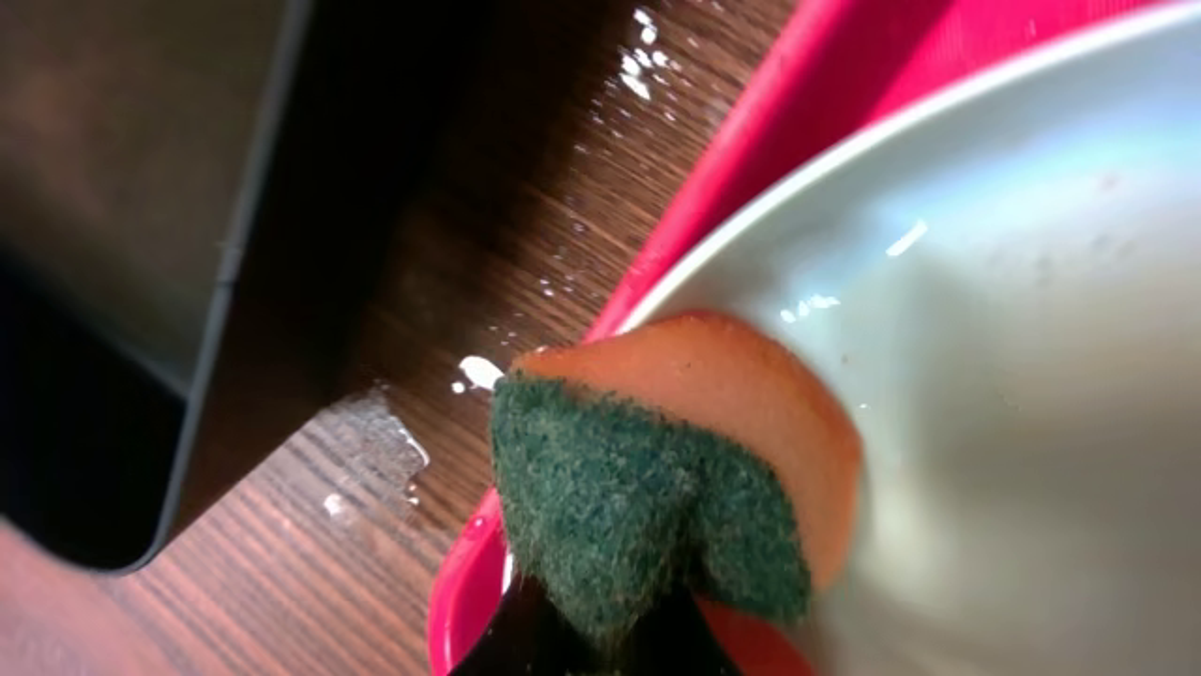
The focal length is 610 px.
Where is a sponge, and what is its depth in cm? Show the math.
Pixel: (678, 440)
Edge pixels: (655, 323), (697, 590)
Span in pixels = sqrt((697 - 655)^2 + (590 - 323)^2) = 270 px
Actual span ≈ 3.5 cm
Depth = focal length * actual span / span in pixels = 610 * 3.5 / 270 = 7.9 cm
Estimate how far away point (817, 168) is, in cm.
7.7
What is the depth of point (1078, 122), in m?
0.070
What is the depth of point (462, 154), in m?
0.101
